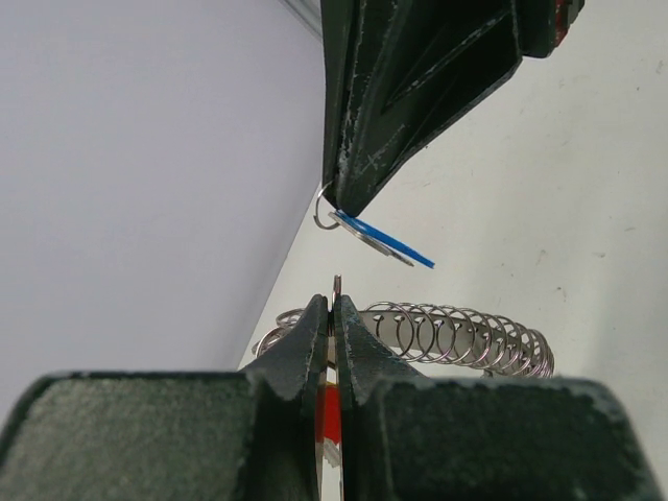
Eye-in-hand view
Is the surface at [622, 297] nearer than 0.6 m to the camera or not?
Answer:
yes
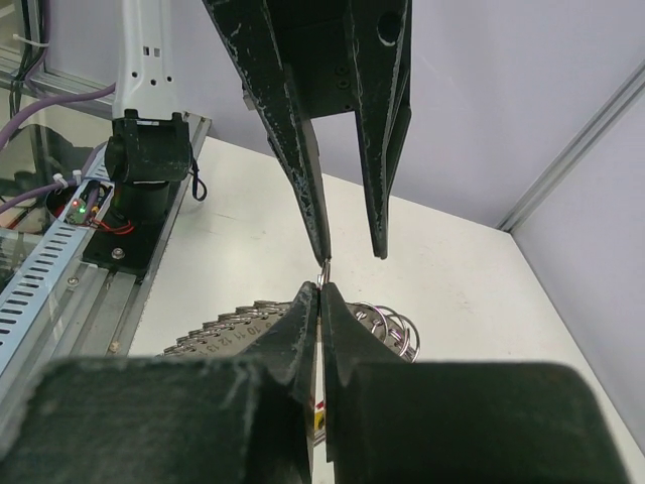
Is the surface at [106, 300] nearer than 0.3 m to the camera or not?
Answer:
no
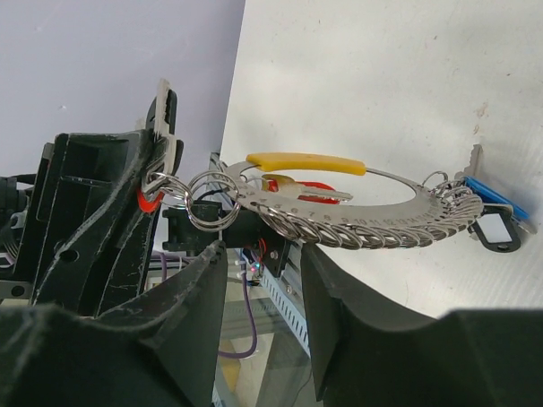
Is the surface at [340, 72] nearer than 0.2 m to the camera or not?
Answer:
no
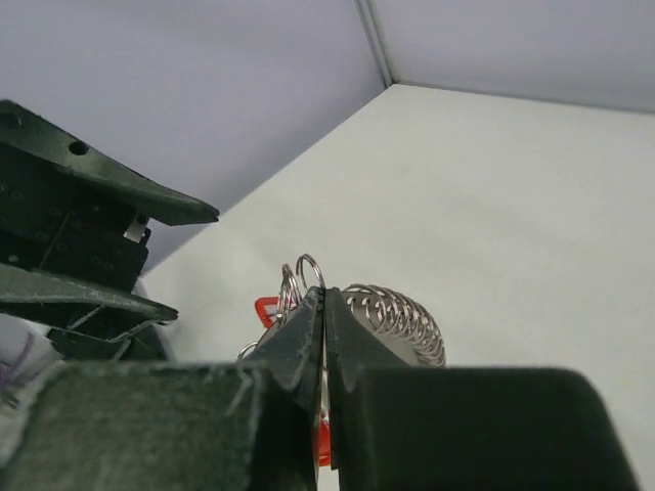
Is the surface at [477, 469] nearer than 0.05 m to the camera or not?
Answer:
yes
